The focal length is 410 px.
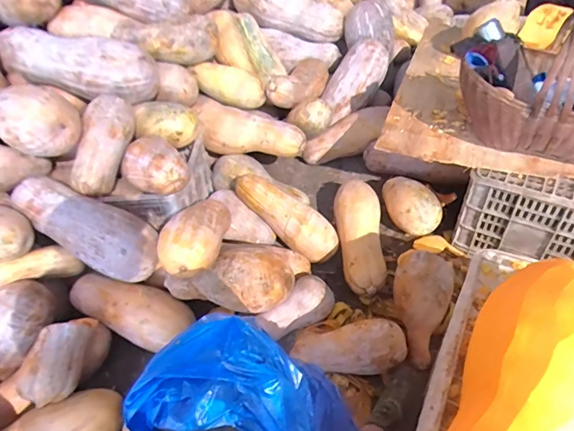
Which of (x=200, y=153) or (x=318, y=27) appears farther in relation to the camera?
(x=318, y=27)

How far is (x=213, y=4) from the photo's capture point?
1.515 metres

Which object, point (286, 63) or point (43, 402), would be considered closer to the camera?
point (43, 402)

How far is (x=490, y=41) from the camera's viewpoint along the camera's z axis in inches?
36.59

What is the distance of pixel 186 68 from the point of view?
131.3 cm

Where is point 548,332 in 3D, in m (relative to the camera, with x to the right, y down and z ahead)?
(0.311, 0.139, 0.484)

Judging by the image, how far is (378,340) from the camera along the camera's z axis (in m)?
0.860

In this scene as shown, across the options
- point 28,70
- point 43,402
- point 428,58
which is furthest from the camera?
point 428,58

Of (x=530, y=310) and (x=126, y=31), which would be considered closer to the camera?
(x=530, y=310)

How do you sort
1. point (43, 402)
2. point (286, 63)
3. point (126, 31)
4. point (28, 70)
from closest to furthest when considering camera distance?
1. point (43, 402)
2. point (28, 70)
3. point (126, 31)
4. point (286, 63)

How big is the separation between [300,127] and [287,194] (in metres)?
0.260

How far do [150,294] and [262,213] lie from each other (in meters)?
0.370

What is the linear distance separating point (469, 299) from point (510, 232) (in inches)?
15.31

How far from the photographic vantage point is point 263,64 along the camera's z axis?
1475 millimetres

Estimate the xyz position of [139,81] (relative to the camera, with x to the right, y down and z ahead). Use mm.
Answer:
(-408, -370, 1125)

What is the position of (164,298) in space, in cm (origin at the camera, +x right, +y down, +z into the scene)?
(-28.9, 19.6, 95.9)

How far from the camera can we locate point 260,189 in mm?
1134

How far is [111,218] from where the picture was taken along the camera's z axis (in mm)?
918

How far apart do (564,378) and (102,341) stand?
882 mm

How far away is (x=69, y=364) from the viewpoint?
31.09 inches

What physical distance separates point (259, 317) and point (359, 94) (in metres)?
0.889

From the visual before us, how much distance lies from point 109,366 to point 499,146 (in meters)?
1.083

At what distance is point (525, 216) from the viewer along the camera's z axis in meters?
0.975
